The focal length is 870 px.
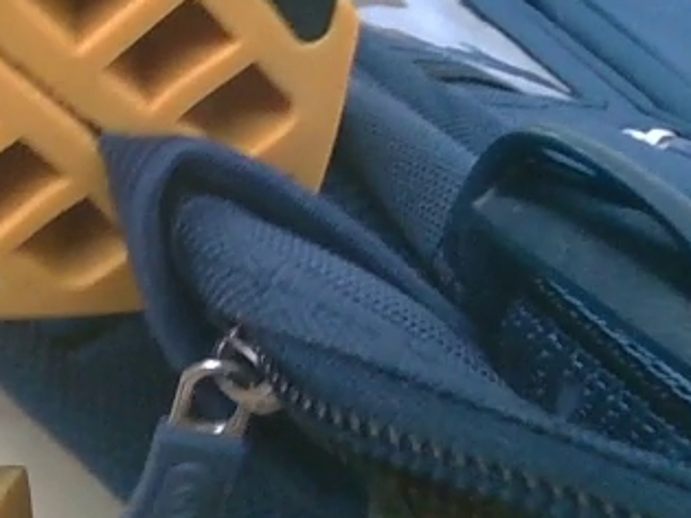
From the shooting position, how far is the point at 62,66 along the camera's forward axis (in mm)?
69

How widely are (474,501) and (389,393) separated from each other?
0.012 m

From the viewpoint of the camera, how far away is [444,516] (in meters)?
0.081

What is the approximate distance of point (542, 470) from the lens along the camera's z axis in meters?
0.071

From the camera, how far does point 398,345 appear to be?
80 mm

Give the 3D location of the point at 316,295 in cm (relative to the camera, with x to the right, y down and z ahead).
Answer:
(-0.3, 0.3, 8.1)

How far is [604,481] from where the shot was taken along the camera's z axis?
0.070 metres

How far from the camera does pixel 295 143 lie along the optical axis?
0.089 m

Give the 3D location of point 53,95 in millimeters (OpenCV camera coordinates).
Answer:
(-26, -14, 72)

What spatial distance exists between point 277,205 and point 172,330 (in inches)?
0.64

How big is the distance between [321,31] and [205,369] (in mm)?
35

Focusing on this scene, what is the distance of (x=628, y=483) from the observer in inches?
2.72

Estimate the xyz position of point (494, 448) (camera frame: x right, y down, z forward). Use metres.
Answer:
(0.011, 0.015, 0.073)

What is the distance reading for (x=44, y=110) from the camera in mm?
72

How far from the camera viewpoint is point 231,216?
0.083 metres
